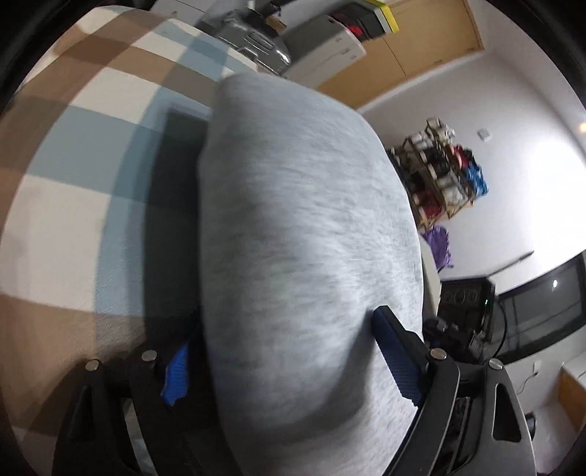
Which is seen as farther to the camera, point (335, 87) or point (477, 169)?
point (335, 87)

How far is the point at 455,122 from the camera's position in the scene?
52.80 inches

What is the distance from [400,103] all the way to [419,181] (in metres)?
1.09

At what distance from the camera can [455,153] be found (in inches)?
43.48

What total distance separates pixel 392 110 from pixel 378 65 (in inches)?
20.20

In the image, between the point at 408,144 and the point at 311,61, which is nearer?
the point at 311,61

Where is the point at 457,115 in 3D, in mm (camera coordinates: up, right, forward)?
(1191, 1478, 1326)

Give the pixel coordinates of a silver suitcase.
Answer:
[253,33]

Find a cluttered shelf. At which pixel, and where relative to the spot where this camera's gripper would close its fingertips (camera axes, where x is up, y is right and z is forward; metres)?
(439, 175), offset (0.521, 0.991, 1.082)

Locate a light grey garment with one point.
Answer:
[300,204]

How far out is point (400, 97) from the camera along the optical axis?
1.74 meters

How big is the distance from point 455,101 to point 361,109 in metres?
1.04

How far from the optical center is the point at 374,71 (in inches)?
60.09

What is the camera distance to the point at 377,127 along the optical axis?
192.0 centimetres

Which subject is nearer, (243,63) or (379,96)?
(243,63)

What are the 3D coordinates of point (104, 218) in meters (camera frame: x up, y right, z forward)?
(0.018, -0.108, 0.096)

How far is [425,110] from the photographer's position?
155.7 centimetres

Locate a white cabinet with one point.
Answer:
[322,40]

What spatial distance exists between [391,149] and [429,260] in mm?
1240

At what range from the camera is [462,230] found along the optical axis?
1.25 metres

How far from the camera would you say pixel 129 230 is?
4.27 inches
